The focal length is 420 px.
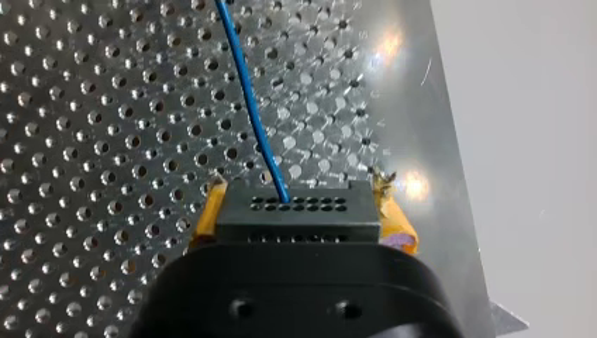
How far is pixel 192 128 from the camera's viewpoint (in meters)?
0.281

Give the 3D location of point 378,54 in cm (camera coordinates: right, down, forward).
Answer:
(5.5, -8.1, 28.7)

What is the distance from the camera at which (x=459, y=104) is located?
29.5cm

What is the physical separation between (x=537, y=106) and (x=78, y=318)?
1.127 ft

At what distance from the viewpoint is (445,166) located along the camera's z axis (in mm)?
290

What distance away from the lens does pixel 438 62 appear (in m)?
0.289

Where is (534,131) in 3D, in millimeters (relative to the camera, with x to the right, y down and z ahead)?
(168, -30, 299)

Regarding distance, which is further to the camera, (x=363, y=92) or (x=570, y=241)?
(x=570, y=241)

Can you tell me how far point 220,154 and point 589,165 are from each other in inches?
10.27

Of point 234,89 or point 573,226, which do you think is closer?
point 234,89

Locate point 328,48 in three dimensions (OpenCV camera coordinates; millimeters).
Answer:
(21, -85, 285)

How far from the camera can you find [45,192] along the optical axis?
27.3cm

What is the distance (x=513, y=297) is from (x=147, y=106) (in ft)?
0.960

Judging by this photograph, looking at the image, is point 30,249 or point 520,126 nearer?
point 30,249

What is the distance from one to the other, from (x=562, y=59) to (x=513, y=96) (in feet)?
0.144

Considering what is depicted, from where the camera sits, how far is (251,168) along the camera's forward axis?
0.929 ft

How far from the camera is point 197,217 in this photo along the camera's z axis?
28.0cm

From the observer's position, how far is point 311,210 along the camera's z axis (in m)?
0.110

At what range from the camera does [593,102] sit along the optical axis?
0.983 feet

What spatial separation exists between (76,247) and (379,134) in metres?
0.213

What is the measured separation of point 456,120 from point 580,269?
147 millimetres
